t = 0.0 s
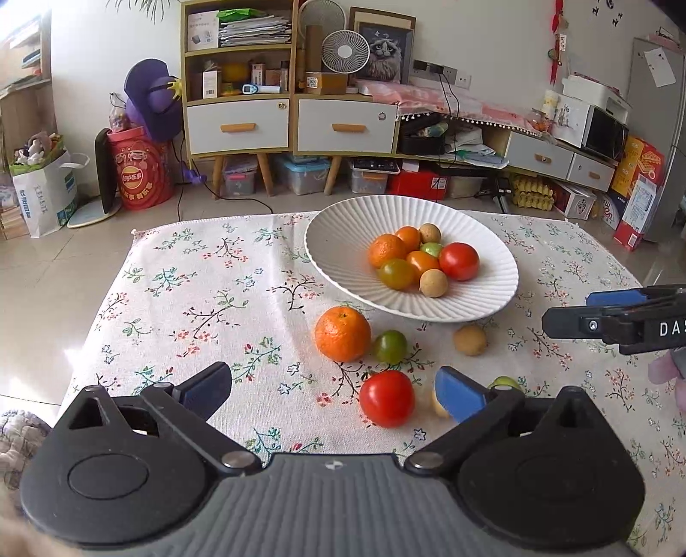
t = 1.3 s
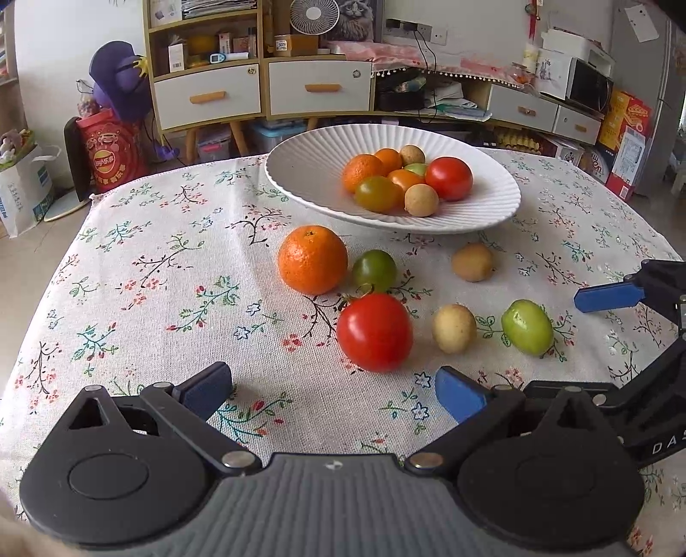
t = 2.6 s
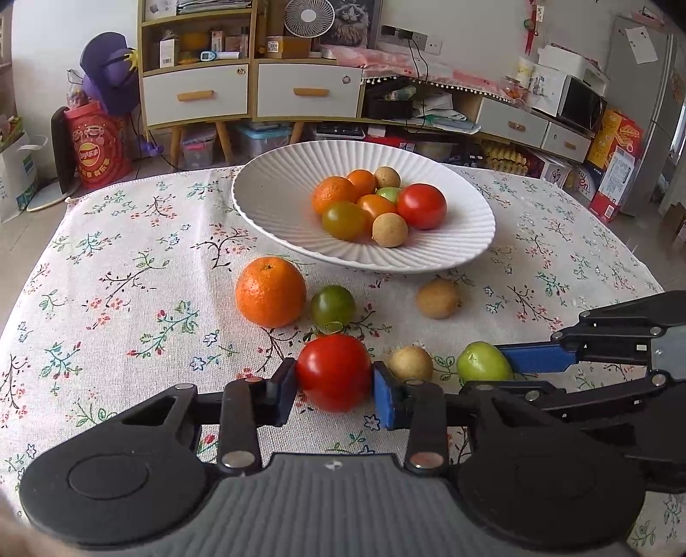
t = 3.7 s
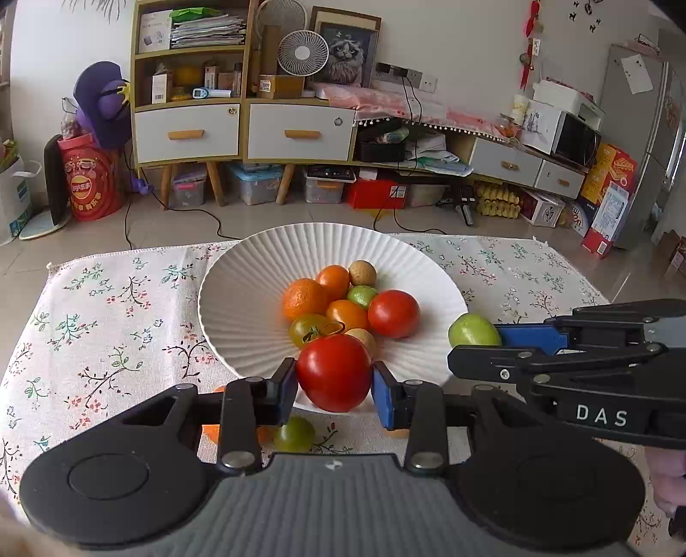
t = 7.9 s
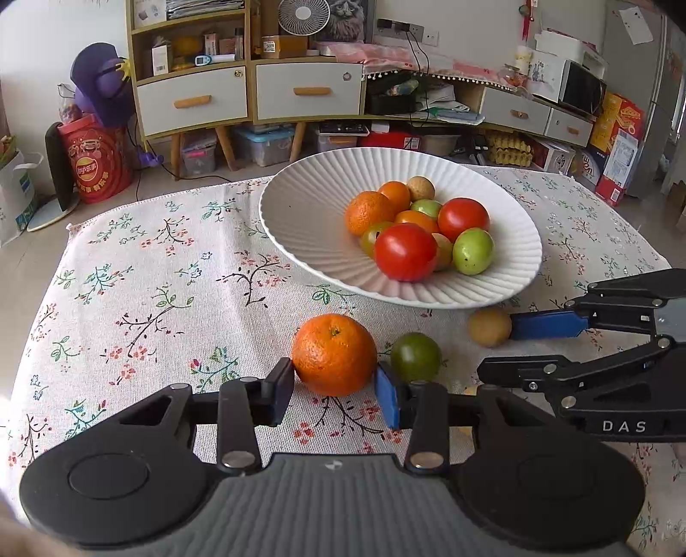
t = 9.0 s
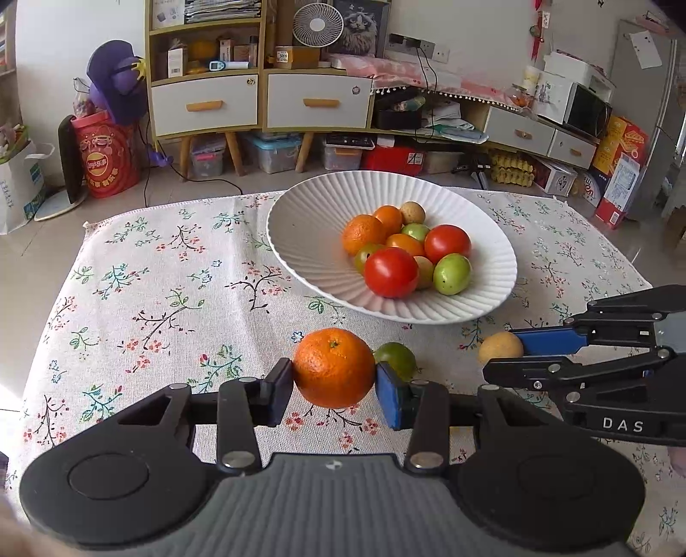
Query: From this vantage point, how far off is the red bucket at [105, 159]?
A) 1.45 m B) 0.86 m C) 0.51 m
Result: B
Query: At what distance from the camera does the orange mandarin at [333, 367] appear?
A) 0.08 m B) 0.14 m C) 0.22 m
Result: B
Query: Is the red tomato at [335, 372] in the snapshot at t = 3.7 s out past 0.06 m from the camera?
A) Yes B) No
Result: A
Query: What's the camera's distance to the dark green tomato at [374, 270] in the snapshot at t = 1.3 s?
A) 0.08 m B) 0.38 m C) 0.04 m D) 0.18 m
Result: D
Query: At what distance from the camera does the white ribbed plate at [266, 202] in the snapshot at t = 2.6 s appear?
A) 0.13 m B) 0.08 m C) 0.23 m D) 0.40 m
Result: C
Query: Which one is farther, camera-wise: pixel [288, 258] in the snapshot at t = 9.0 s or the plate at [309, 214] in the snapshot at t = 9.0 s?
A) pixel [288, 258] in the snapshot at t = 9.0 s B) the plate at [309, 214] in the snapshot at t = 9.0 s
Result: B
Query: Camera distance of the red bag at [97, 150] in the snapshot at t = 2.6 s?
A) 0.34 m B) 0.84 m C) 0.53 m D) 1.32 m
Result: B
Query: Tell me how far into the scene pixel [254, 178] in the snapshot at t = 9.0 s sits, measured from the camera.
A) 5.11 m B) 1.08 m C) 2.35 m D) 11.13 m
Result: B
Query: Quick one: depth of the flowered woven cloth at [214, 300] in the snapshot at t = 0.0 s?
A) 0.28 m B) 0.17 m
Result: A
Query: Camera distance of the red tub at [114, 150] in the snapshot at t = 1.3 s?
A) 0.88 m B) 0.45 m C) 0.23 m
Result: A
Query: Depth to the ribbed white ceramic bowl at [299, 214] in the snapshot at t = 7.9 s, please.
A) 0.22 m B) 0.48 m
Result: A
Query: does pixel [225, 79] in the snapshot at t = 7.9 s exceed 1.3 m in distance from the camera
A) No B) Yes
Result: A
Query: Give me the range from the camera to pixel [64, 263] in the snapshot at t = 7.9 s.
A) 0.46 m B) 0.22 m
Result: B
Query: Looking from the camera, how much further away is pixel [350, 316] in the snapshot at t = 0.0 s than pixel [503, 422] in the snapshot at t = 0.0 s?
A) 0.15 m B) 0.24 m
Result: A
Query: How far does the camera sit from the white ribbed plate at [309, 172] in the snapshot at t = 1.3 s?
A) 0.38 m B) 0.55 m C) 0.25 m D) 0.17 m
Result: C
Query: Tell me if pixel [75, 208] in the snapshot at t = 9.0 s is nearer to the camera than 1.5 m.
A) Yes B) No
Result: A
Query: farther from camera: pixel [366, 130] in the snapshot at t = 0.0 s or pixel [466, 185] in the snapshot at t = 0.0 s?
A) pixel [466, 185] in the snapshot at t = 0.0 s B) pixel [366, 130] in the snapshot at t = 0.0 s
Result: A
